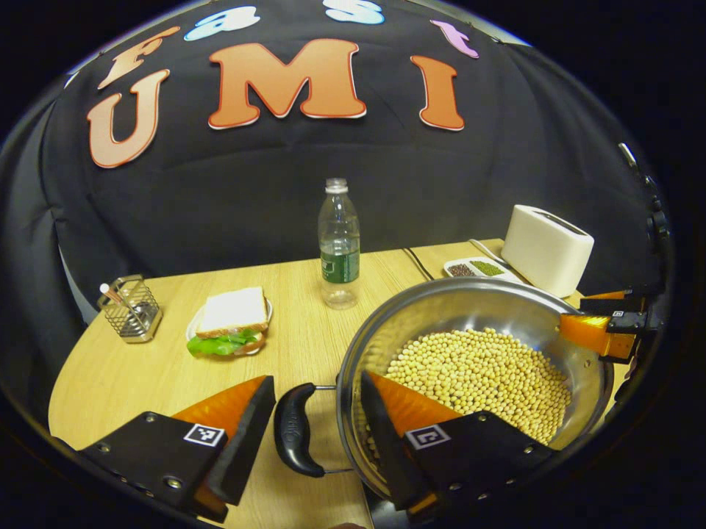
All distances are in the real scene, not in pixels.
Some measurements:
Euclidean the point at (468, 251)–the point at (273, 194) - 55 cm
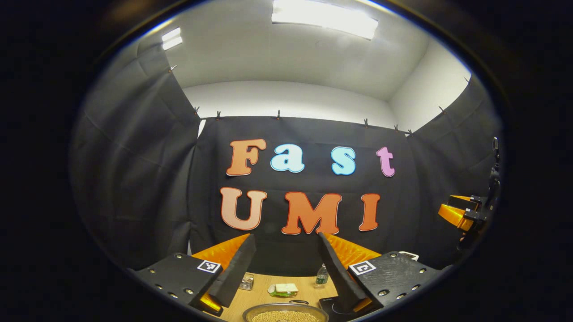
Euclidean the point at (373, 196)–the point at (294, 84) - 207 cm
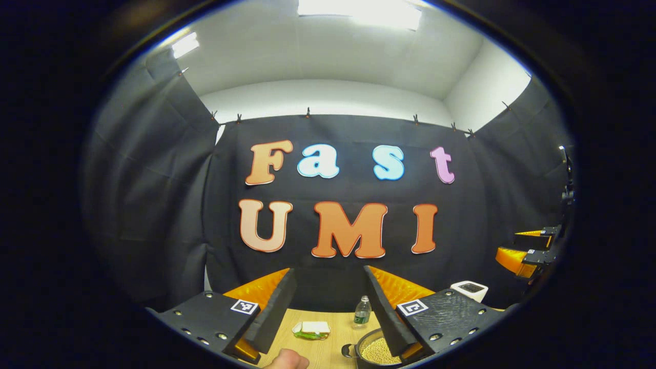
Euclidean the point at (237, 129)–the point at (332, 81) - 167 cm
